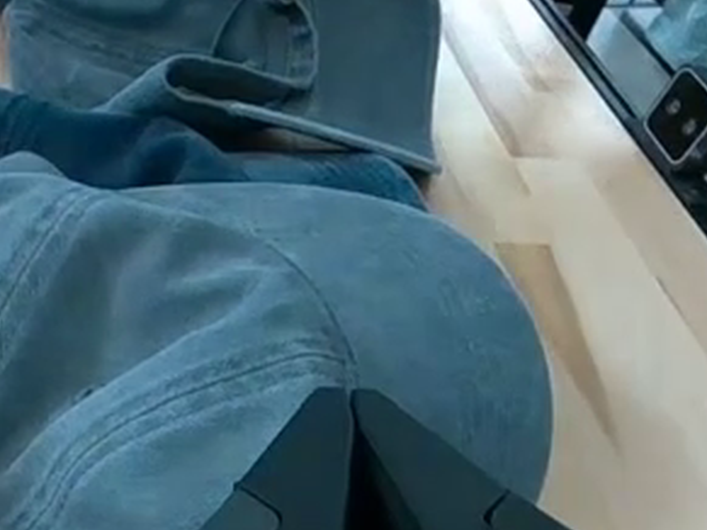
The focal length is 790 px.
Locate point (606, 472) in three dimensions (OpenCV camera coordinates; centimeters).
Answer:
(9.9, 8.2, 31.5)

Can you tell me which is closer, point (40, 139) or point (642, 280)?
point (40, 139)

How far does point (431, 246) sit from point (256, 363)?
103mm

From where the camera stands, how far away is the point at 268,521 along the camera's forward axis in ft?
0.217

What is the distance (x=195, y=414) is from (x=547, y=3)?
1.726 feet

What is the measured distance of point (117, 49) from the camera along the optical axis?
37.3 centimetres

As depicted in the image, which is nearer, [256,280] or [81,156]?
[256,280]

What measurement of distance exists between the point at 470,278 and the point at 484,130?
0.712 feet

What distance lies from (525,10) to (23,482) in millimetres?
526

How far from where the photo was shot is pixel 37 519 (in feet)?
0.567

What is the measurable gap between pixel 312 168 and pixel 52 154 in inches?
4.09

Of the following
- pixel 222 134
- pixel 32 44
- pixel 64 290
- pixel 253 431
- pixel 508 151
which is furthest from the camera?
pixel 508 151

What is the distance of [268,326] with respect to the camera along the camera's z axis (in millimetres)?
205

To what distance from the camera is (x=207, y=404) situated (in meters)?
0.185

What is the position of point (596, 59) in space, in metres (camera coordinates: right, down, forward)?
(0.166, -0.141, 0.564)

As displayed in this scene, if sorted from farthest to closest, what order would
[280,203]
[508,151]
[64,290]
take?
[508,151]
[280,203]
[64,290]

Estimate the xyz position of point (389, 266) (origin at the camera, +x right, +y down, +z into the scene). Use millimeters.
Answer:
(11, 1, 264)

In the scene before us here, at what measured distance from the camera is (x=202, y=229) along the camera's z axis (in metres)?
0.233

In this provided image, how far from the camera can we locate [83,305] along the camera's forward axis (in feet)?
0.682

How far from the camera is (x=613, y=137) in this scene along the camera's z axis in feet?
1.642

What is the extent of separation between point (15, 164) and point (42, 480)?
0.361 ft

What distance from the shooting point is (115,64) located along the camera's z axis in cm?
36.9
